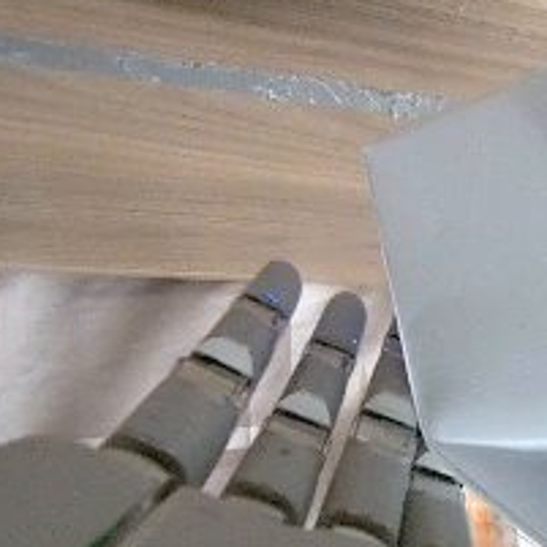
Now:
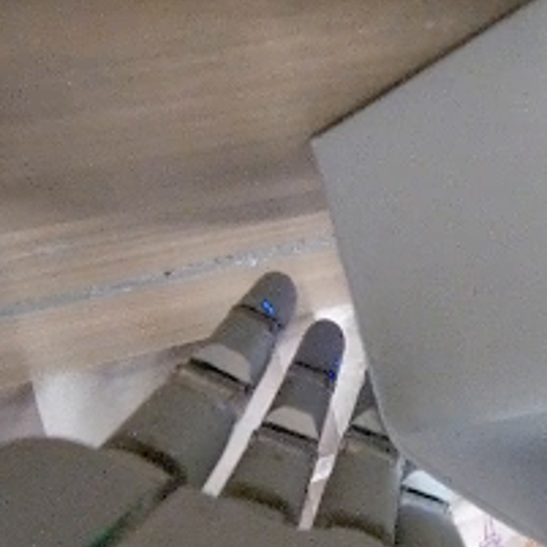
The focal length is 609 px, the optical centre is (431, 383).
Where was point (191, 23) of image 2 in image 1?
out of view
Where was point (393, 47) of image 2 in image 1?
out of view
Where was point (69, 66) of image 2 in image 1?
out of view
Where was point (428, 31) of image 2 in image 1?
out of view
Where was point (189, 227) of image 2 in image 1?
out of view
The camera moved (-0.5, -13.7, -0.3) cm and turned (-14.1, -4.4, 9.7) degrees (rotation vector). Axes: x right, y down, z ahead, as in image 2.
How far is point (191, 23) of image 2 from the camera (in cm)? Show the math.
In image 1: out of view, so can't triangulate
Depth by eye ≈ 9.9 cm
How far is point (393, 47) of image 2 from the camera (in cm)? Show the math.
In image 1: out of view, so can't triangulate
Depth by eye ≈ 12.4 cm
